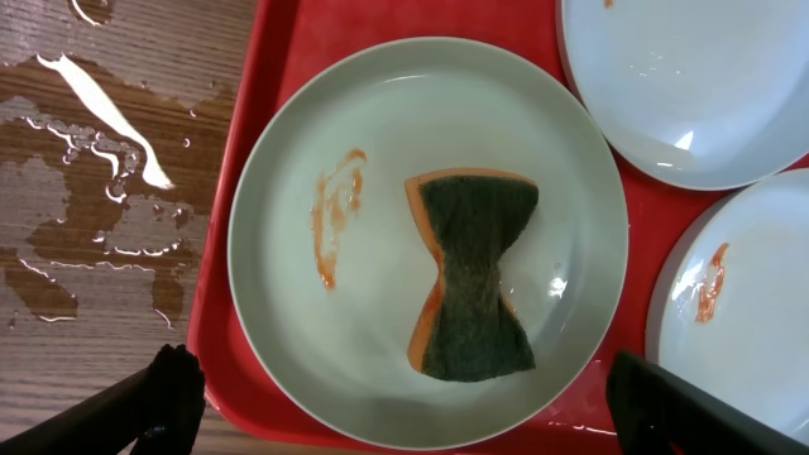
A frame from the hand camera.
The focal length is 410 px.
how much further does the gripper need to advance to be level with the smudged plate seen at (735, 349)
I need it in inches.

About 4.7 inches.

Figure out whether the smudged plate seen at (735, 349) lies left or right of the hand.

Right.

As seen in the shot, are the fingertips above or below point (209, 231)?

Below.

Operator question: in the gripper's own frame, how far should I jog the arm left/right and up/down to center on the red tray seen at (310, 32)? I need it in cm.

Left by 4.2 centimetres, up by 7.1 centimetres.

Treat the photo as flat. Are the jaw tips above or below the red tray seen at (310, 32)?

Below.

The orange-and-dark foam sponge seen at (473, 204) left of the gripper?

Nope.

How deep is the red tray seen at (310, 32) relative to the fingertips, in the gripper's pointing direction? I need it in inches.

About 5.3 inches.

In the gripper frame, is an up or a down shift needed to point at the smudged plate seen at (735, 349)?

Down.

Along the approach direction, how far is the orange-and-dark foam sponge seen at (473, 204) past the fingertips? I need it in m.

About 0.083 metres.

